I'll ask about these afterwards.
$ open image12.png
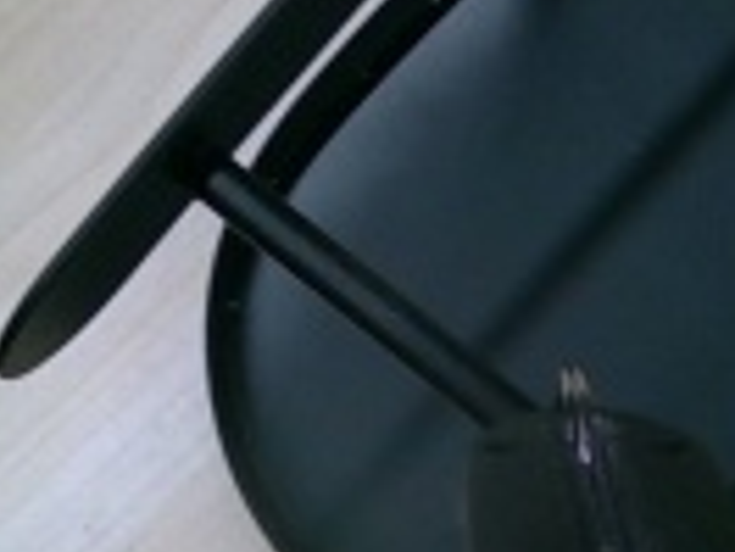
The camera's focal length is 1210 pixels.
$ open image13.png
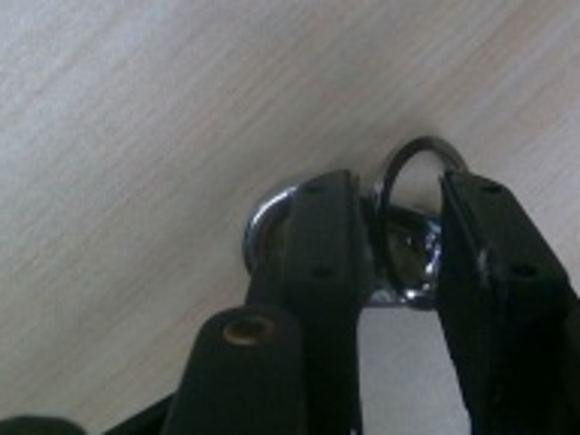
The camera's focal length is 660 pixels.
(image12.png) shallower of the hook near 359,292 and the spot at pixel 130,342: the hook near 359,292
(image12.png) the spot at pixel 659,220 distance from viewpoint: 0.288 m
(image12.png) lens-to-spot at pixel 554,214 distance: 0.289 m
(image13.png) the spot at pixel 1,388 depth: 0.122 m
